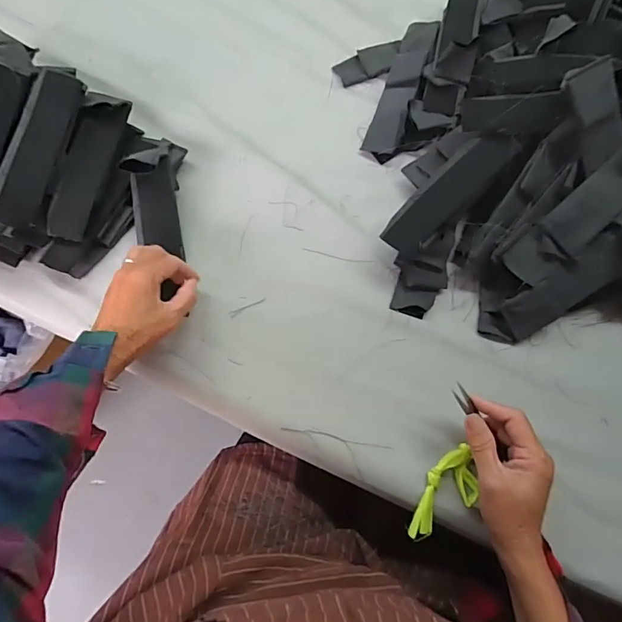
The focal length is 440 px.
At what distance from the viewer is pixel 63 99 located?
50.0 cm

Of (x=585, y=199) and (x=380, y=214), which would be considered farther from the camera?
(x=380, y=214)

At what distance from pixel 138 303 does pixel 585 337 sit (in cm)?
45.0

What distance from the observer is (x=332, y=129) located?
1.854 feet

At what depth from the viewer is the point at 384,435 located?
448mm

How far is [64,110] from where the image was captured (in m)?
0.499

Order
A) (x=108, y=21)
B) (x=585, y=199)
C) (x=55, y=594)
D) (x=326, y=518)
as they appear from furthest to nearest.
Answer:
(x=55, y=594), (x=108, y=21), (x=326, y=518), (x=585, y=199)

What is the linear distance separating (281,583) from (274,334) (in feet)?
0.766

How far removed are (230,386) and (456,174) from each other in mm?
321

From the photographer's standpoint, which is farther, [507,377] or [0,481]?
[507,377]

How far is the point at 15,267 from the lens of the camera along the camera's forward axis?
501 mm

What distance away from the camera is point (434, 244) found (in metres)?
0.464

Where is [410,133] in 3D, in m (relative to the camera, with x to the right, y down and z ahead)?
(0.122, -0.218, 0.533)

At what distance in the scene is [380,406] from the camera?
17.91 inches

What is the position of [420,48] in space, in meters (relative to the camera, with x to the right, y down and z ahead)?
(0.140, -0.337, 0.554)

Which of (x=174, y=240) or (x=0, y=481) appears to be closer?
(x=0, y=481)

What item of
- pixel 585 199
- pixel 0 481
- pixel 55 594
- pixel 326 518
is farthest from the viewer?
pixel 55 594

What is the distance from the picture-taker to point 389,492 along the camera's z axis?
432mm

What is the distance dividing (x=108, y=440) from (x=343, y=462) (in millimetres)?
963

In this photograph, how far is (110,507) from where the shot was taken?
116.8 centimetres

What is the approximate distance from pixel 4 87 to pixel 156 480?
1.022 meters

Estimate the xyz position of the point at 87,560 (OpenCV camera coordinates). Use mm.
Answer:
(-557, 621, 1119)

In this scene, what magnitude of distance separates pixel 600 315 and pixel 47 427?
1.716ft
